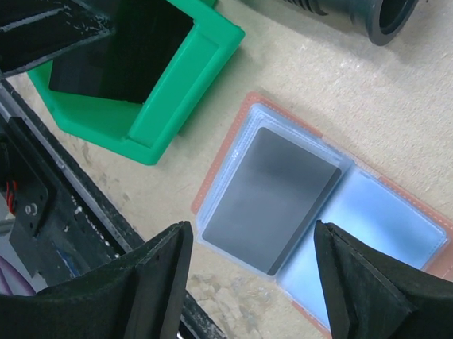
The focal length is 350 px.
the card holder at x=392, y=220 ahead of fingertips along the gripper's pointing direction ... 18 millimeters.
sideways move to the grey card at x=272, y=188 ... Right: 10 millimeters.
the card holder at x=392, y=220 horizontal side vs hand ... Right.
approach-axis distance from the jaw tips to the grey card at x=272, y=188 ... 45 millimeters.
